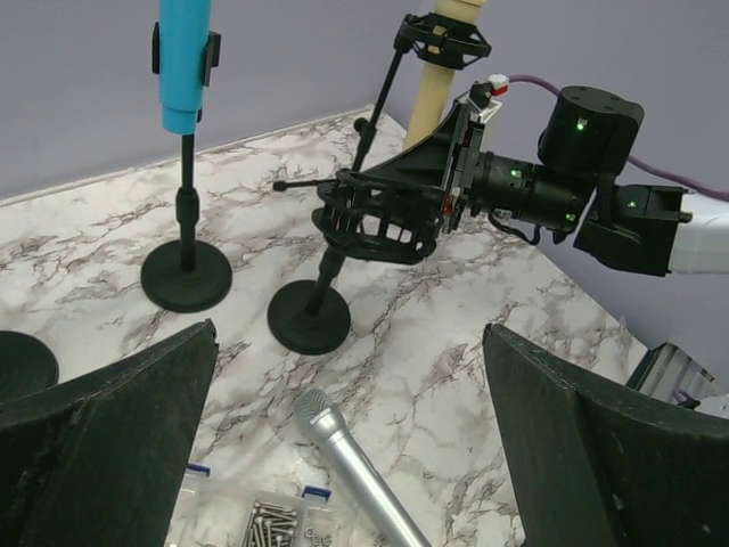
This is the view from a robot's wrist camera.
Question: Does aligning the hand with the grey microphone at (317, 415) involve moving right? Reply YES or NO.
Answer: NO

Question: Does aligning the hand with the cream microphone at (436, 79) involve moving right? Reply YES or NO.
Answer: YES

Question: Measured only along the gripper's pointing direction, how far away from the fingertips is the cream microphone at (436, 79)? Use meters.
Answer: Roughly 0.379 meters.

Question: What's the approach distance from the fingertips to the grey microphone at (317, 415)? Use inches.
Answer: Around 4.4 inches forward.

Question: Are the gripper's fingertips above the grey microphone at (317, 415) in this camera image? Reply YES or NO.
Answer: YES.

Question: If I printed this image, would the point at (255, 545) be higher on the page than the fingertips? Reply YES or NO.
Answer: NO.

